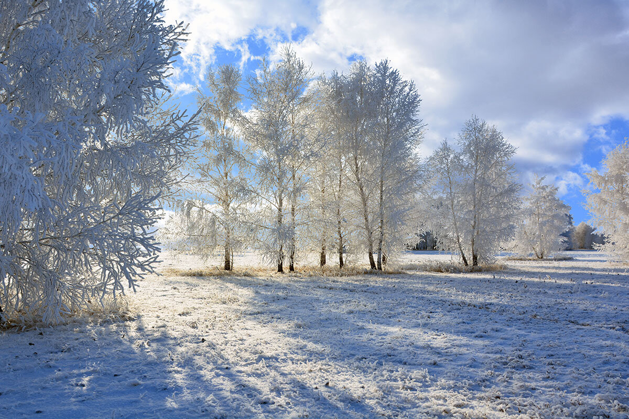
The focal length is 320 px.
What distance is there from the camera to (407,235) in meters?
15.5

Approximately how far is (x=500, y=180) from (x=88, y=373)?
2033cm

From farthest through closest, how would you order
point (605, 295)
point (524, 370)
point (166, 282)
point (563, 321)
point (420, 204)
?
1. point (420, 204)
2. point (166, 282)
3. point (605, 295)
4. point (563, 321)
5. point (524, 370)

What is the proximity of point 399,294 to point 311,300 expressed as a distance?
2811 millimetres

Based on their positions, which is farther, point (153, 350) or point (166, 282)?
point (166, 282)

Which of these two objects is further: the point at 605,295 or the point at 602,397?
the point at 605,295

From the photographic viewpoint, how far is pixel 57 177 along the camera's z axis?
5.05 metres

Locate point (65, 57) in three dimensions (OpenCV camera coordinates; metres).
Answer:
(-3.37, -2.07, 4.32)

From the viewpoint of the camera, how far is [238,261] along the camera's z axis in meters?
23.2

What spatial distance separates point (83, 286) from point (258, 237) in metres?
8.43

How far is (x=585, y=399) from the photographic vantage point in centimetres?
319

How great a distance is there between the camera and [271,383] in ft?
11.4

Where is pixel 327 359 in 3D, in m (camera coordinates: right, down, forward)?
(0.17, 1.99, 4.22)

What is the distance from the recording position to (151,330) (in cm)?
535

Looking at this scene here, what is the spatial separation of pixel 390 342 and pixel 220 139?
1236 cm

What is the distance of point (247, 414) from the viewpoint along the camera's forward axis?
9.39ft

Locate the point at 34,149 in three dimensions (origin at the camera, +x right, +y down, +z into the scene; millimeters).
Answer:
(-3447, -740, 3926)

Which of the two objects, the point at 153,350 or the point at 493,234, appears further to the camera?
the point at 493,234

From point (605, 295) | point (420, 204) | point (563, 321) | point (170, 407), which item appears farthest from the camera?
point (420, 204)

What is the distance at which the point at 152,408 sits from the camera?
2914 mm

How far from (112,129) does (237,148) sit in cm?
1009

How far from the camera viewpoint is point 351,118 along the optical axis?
15.3 meters

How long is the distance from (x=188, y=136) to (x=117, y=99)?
204cm
